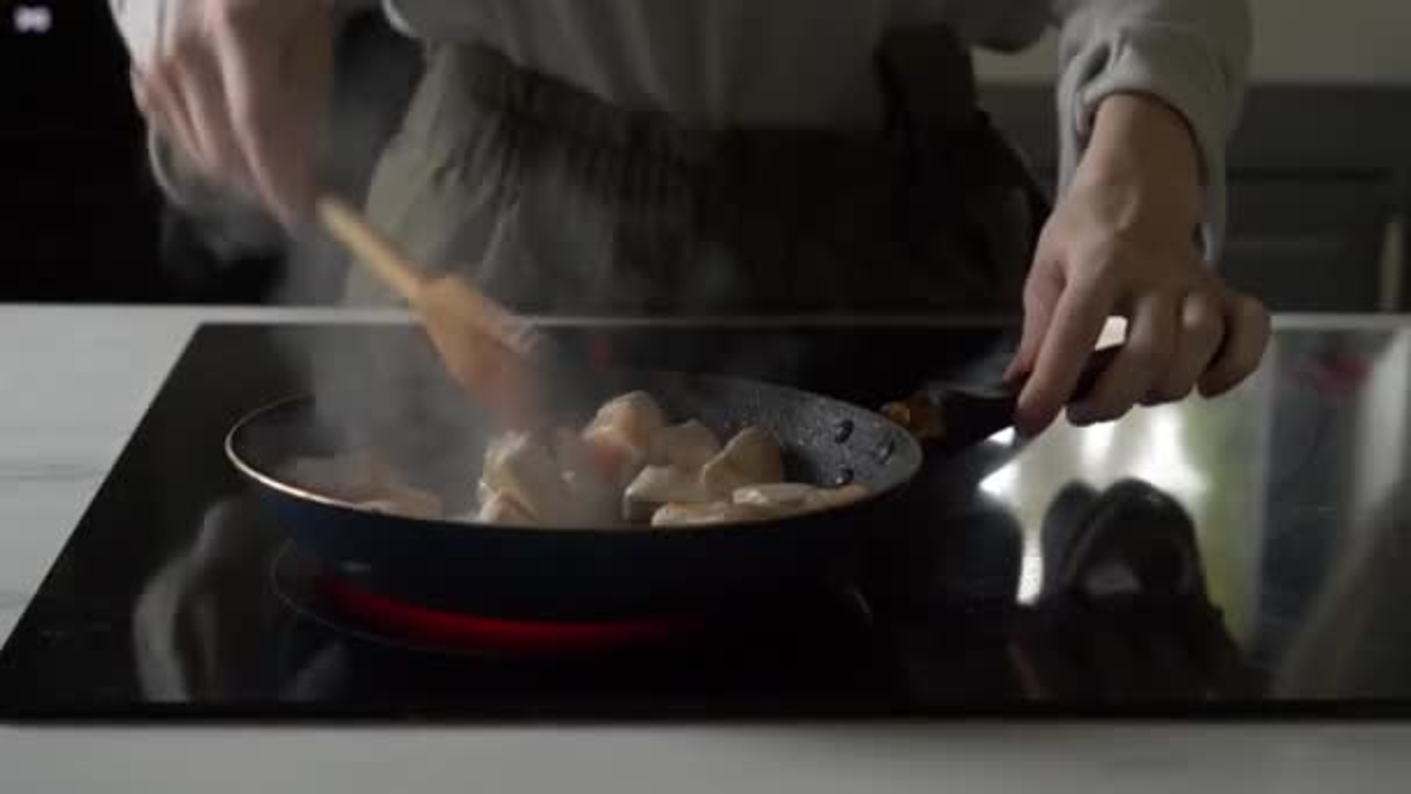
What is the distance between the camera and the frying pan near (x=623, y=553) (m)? 1.09 metres
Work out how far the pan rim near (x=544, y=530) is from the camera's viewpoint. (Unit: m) 1.08 metres
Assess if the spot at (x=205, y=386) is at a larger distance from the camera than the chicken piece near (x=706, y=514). yes
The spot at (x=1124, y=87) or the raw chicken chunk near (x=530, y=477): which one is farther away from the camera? the spot at (x=1124, y=87)
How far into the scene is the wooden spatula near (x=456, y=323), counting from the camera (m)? 1.31 metres
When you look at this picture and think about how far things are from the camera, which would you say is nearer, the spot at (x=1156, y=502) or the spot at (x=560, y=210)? the spot at (x=1156, y=502)
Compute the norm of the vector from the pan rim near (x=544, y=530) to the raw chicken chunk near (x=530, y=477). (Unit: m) 0.11 metres
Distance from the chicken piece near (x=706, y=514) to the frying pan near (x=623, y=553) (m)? 0.08 metres
